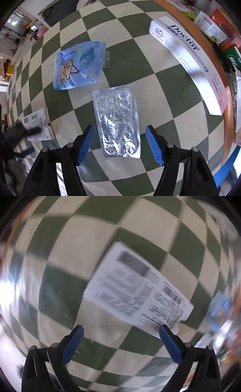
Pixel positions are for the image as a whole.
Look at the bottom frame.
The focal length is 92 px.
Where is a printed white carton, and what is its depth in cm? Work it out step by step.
Pixel: (135, 292)
Edge pixels: (125, 322), (156, 269)
Span in pixels = sqrt((156 - 125)^2 + (322 - 269)^2) = 61 px
Real span: about 7.2 cm
Depth = focal length * real span / span in pixels = 92 * 7.2 / 61 = 10.9 cm
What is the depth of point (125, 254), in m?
0.090
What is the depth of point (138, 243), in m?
0.087
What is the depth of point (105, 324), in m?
0.108
